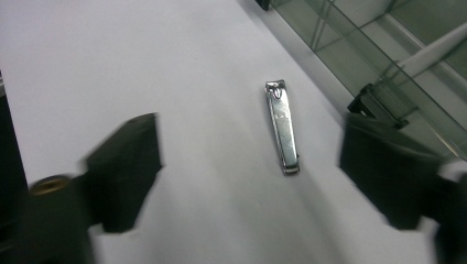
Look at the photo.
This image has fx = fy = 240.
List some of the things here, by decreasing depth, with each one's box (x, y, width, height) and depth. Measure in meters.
silver nail clipper: [265, 80, 35, 95]; 0.149 m
clear glass panel: [390, 0, 77, 45]; 0.148 m
clear glass panel: [315, 2, 77, 94]; 0.127 m
clear glass panel: [371, 79, 46, 42]; 0.114 m
clear glass panel: [391, 70, 76, 90]; 0.100 m

